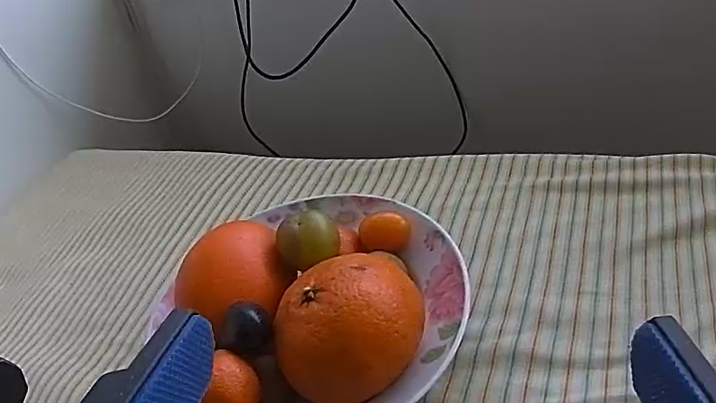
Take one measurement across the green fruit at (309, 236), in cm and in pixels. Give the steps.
Real size: about 3.2 cm
Endpoints: (278, 251), (335, 224)
Size in pixels = sqrt((335 - 278)^2 + (251 - 224)^2) = 63 px
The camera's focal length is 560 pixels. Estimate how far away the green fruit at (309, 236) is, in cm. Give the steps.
Distance from the camera = focal length * real size / size in pixels = 560 * 3.2 / 63 = 28.4 cm
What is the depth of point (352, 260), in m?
0.245
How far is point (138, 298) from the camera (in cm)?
34.3
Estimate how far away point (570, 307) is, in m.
0.278
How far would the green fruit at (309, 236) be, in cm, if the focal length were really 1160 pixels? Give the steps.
Distance from the camera = focal length * real size / size in pixels = 1160 * 3.2 / 63 = 58.9 cm
